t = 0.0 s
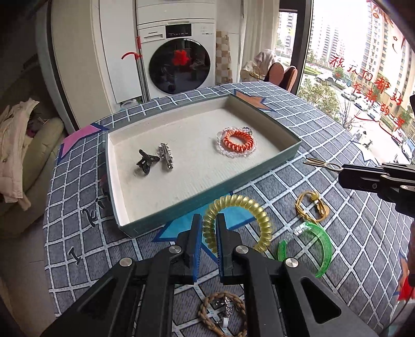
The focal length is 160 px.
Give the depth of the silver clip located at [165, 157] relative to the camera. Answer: about 24.3 centimeters
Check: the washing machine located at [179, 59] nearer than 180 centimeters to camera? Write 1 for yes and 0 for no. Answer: 1
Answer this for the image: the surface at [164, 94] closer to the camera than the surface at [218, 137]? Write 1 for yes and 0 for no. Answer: 0
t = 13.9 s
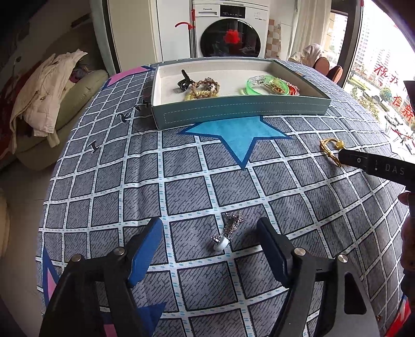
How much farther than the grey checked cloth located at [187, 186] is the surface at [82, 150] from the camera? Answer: about 4.0 centimeters
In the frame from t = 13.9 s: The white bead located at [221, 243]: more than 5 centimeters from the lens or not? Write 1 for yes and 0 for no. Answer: 1
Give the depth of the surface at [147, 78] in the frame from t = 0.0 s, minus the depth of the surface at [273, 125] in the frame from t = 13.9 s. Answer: 78.4 centimeters
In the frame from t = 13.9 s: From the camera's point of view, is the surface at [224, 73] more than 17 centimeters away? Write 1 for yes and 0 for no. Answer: 1
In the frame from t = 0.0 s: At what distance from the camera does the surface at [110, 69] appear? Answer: about 82.0 centimeters
